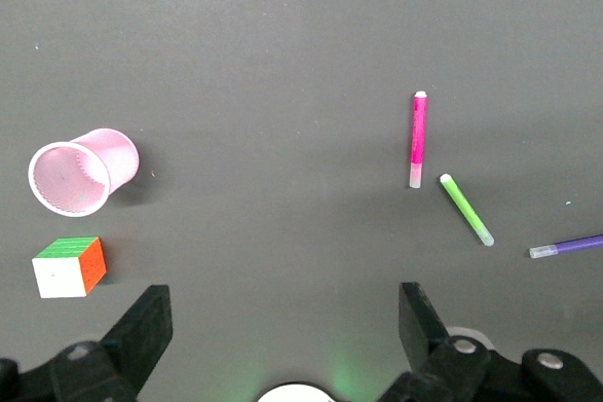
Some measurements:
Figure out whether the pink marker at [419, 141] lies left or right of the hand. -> right
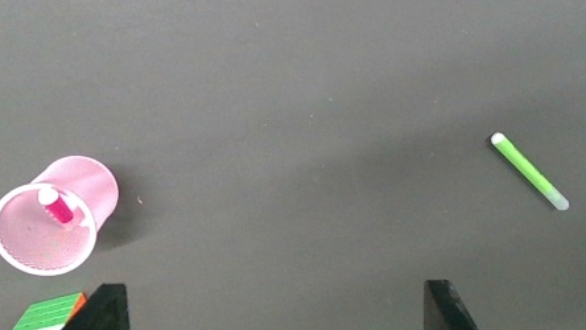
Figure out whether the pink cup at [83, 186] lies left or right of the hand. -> left
